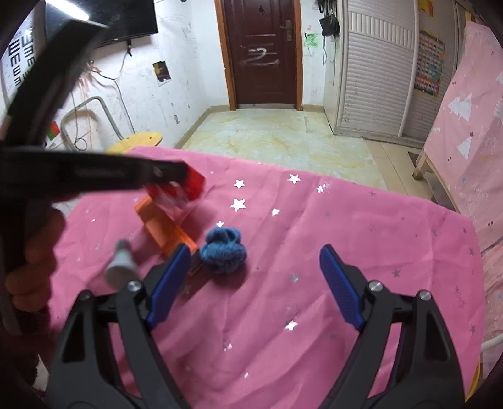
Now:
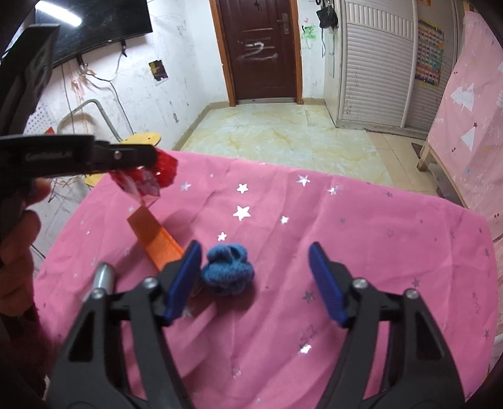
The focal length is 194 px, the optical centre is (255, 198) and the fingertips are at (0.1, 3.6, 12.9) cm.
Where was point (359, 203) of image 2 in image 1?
[344, 200]
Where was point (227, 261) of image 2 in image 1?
[223, 241]
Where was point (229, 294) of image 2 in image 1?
[224, 272]
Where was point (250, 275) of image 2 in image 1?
[243, 255]
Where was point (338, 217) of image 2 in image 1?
[323, 211]
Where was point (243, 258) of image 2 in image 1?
[237, 239]
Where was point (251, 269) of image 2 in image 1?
[244, 250]
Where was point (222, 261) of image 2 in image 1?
[219, 241]
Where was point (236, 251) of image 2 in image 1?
[231, 234]
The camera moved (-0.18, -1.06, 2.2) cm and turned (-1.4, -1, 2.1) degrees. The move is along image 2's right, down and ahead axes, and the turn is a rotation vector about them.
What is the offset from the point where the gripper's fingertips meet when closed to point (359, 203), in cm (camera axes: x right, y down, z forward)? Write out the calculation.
Match in image 1: (344, 200)
Lens distortion: too large to triangulate
Estimated depth ≈ 16.1 cm
Right of the camera ≈ 9.7 cm
Down from the camera ≈ 0.5 cm
From the fingertips = (right, down, depth) - fingertips = (9.7, 0.5, 16.1) - (0.1, 3.6, 12.9) = (9.6, -3.1, 3.2) cm
Would closing now pinch that exact spot? no
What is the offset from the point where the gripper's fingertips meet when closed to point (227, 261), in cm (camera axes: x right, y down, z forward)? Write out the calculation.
Match in image 1: (223, 241)
Lens distortion: too large to triangulate
Estimated depth ≈ 11.5 cm
Right of the camera ≈ -1.7 cm
Down from the camera ≈ 3.9 cm
From the fingertips = (right, down, depth) - fingertips = (-1.7, 3.9, 11.5) - (0.1, 3.6, 12.9) = (-1.8, 0.3, -1.4) cm
Would closing now pinch that exact spot? yes
